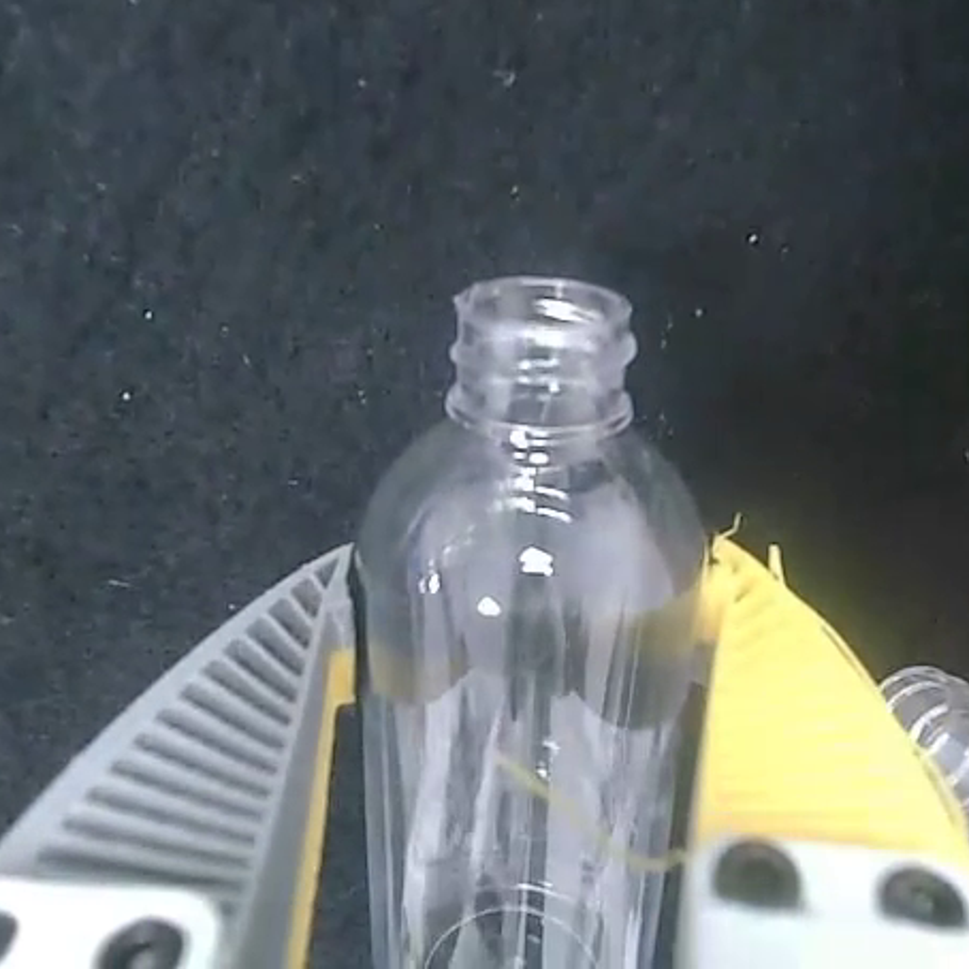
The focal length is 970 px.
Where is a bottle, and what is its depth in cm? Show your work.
Location: (534, 547)
Edge pixels: (361, 623), (694, 623)
Span in the image = 694 - 361 = 333 px
True span ≈ 4.0 cm
Distance = focal length * true span / span in the image = 970 * 4.0 / 333 = 11.7 cm
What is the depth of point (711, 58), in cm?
12.9
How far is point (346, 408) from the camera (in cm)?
14.2
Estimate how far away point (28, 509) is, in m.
0.145
